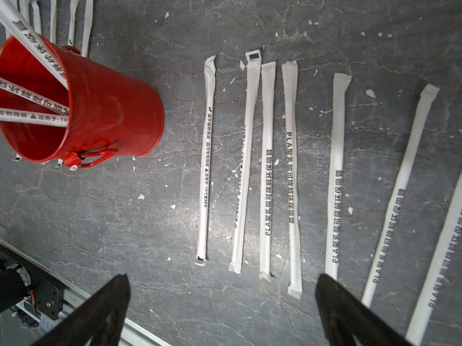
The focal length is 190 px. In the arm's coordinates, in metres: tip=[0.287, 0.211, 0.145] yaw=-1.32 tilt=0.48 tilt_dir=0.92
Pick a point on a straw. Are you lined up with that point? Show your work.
Straw: pixel (61, 119)
Where the gripper would land: (262, 209)
Offset right in the image ≈ -0.162 m
Offset up in the image ≈ 0.086 m
Image right, in the arm's axes = (cos(yaw), sin(yaw)) = (cos(-1.32), sin(-1.32)) = (0.248, -0.969)
Image up, in the arm's axes = (-sin(yaw), cos(yaw)) = (0.969, 0.248)
Move = offset right × image right + offset up × image up = -0.162 × (0.248, -0.969) + 0.086 × (0.969, 0.248) = (0.043, 0.178) m
Goal = tip + move = (0.287, 0.211) + (0.043, 0.178) = (0.330, 0.389) m
Length of the move = √(0.043² + 0.178²) = 0.183 m
Lined up (within 0.02 m)? 0.183 ≥ 0.02, so no
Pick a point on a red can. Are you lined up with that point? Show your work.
Red can: pixel (117, 113)
Where the gripper would land: (262, 209)
Offset right in the image ≈ -0.128 m
Offset up in the image ≈ 0.094 m
Image right, in the arm's axes = (cos(yaw), sin(yaw)) = (cos(-1.32), sin(-1.32)) = (0.248, -0.969)
Image up, in the arm's axes = (-sin(yaw), cos(yaw)) = (0.969, 0.248)
Move = offset right × image right + offset up × image up = -0.128 × (0.248, -0.969) + 0.094 × (0.969, 0.248) = (0.059, 0.147) m
Goal = tip + move = (0.287, 0.211) + (0.059, 0.147) = (0.346, 0.358) m
Length of the move = √(0.059² + 0.147²) = 0.158 m
Lined up (within 0.02 m)? 0.158 ≥ 0.02, so no
